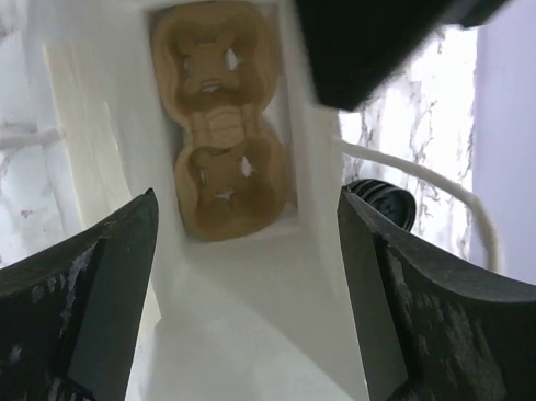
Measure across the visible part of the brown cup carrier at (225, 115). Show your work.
True size ≈ 24.5 cm
Endpoints: (206, 2), (247, 234)
Size in pixels = √((247 - 206)² + (234 - 2)²) = 236 px
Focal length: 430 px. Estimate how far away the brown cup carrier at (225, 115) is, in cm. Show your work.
Depth = focal length × true size / size in pixels = 430 × 24.5 / 236 = 44.6 cm
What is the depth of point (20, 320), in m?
0.064
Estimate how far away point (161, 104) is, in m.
0.424
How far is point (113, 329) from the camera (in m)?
0.102
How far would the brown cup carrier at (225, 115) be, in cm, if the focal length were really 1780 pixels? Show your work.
Depth = focal length × true size / size in pixels = 1780 × 24.5 / 236 = 184.8 cm
